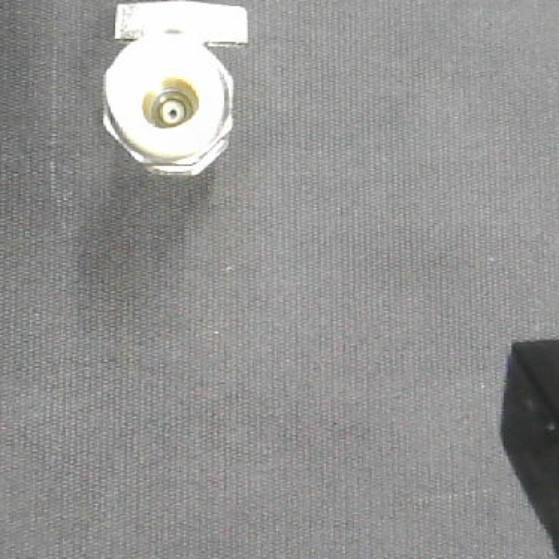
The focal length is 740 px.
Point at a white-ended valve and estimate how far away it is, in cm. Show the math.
Pixel: (169, 90)
Edges: (107, 73), (232, 96)
Apparent span = √((232 - 107)² + (96 - 73)²) = 127 px
True span ≈ 3.8 cm
Distance = focal length × true span / apparent span = 740 × 3.8 / 127 = 22.1 cm
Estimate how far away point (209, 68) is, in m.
0.221
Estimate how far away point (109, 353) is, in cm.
29.5
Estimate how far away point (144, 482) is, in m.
0.290
